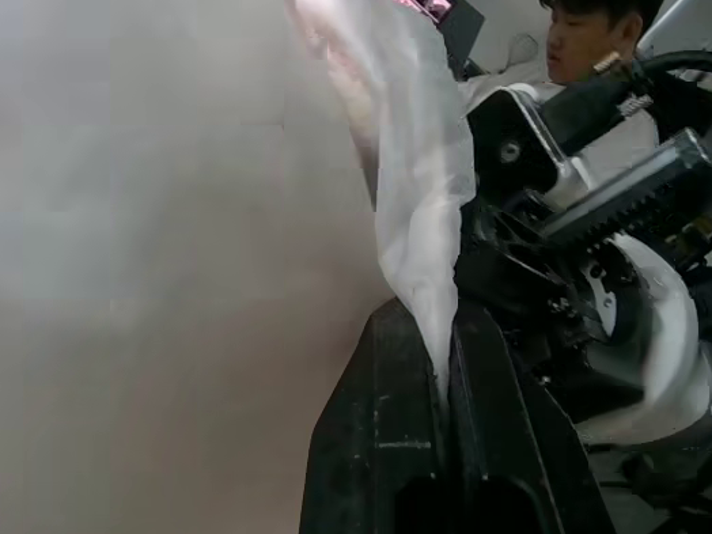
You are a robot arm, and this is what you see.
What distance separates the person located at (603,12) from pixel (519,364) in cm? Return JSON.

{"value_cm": 105.3}

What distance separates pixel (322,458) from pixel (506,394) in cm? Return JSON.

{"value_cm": 2.3}

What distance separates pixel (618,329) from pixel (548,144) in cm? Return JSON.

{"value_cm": 5.5}

